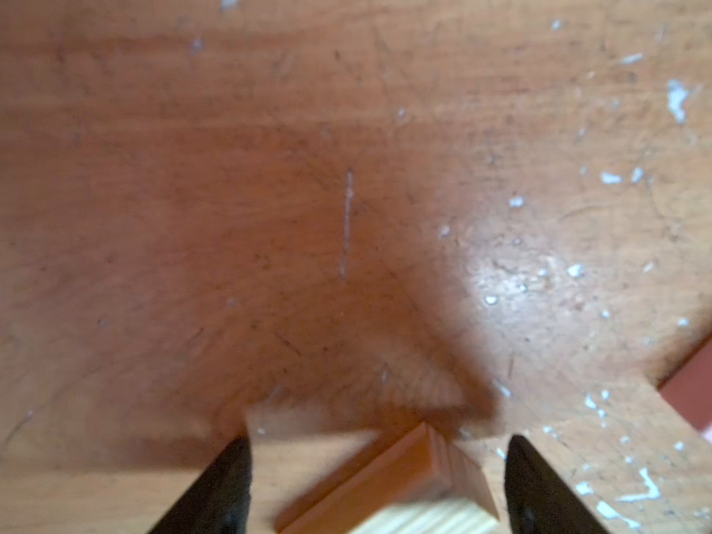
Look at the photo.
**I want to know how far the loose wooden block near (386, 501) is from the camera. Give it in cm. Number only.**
8.8

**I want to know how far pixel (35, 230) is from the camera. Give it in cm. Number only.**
6.9

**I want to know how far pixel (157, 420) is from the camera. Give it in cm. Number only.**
9.0

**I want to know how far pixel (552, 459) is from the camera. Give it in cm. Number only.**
10.3

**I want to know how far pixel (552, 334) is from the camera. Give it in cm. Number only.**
8.4

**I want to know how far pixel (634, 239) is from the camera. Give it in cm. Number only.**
7.5

